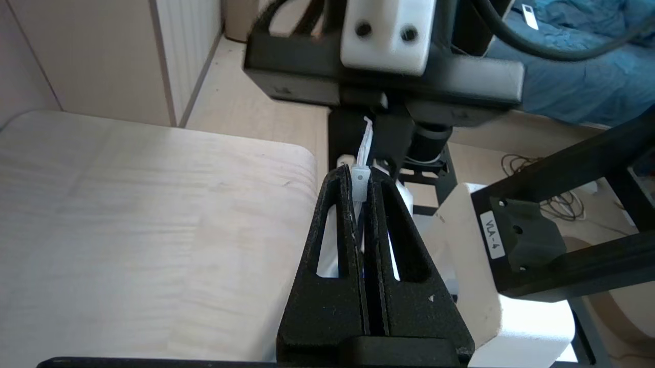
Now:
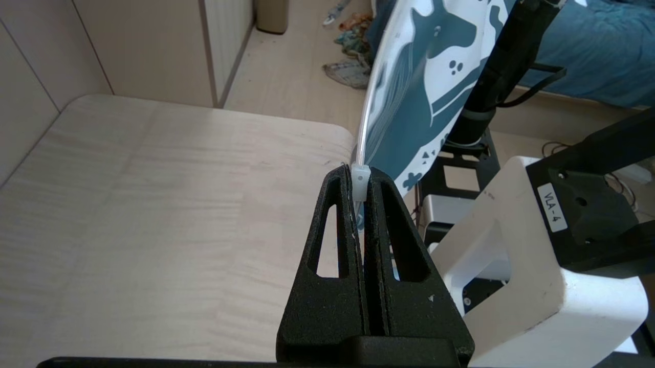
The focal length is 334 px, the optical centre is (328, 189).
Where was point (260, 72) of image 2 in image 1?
[228, 81]
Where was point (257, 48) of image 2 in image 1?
[225, 56]
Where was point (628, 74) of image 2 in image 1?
[575, 94]
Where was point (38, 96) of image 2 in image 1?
out of view
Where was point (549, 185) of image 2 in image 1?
[490, 213]
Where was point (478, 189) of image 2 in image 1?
[436, 205]
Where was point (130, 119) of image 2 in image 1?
[81, 138]
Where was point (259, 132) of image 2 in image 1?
[218, 152]
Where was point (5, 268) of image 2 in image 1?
out of view
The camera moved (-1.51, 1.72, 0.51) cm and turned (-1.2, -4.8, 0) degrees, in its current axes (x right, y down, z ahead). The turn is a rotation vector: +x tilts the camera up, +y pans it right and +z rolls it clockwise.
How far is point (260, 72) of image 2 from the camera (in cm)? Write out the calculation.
Same point in image 1: (228, 81)
Lens distortion: small
Without the rotation = (228, 81) rotated by (1.2, 4.8, 0) degrees = (257, 76)
Shift in y = 76 - 72 = 4 px, too small to triangulate
Estimated depth ~ 163.2 cm
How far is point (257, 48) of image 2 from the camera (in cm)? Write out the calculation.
Same point in image 1: (225, 56)
Lens distortion: small
Without the rotation = (225, 56) rotated by (1.2, 4.8, 0) degrees = (254, 51)
Shift in x = 254 - 257 = -3 px, too small to triangulate
Estimated depth ~ 173.8 cm
